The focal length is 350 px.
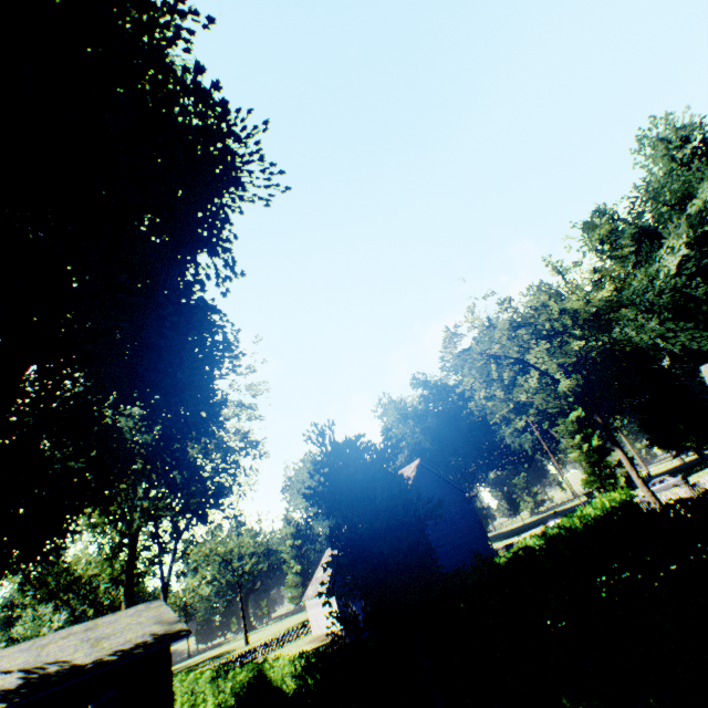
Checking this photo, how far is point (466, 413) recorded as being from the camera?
73.4 meters

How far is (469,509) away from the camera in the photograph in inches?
1436

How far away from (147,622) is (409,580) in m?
15.6

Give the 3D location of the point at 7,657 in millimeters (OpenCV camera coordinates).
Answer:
(-15392, 13477, 15711)

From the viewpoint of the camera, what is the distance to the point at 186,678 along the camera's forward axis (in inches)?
1111

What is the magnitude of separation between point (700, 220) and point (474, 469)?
54055mm

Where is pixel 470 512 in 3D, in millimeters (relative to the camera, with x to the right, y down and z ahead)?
(11951, 16256, 36250)

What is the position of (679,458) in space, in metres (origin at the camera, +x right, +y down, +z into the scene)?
(71.32, 22.89, 77.50)

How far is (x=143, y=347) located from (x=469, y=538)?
33485 millimetres

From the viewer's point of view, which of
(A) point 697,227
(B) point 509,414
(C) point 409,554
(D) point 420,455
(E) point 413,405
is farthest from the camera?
(E) point 413,405

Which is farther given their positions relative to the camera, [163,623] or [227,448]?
[227,448]

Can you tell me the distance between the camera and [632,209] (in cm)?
5341

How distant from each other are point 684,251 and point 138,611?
5953cm

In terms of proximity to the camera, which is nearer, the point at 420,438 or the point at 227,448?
the point at 227,448

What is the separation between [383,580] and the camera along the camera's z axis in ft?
32.3

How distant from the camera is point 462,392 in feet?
251

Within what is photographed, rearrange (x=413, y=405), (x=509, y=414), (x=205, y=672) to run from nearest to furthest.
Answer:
(x=205, y=672), (x=509, y=414), (x=413, y=405)

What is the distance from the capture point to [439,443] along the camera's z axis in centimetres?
7294

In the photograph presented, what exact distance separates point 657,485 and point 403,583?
140 feet

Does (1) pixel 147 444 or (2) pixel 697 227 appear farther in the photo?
(2) pixel 697 227

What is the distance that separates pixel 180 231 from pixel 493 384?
210 feet

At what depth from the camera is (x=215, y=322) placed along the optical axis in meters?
18.2

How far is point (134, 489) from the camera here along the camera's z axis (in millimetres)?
21156
